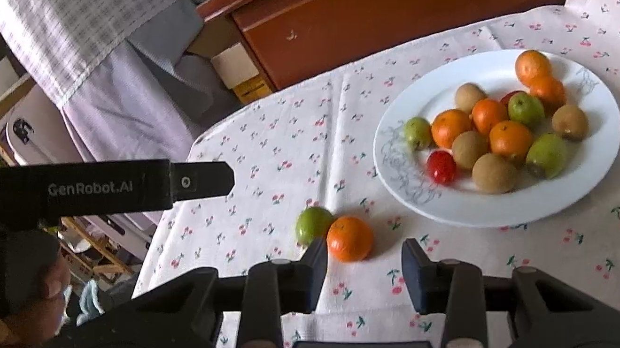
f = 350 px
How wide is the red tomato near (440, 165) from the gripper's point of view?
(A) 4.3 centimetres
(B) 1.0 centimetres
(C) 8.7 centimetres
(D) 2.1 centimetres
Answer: D
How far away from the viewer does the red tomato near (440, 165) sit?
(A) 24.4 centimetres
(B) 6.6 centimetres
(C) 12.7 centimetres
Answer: A
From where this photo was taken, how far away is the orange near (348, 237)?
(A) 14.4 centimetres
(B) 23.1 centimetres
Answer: B
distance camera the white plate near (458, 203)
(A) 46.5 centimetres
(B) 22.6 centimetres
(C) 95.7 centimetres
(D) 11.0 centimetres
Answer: B
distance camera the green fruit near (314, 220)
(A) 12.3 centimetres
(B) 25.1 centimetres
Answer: B
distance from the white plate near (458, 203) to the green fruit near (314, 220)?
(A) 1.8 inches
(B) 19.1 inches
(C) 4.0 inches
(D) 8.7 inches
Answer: C
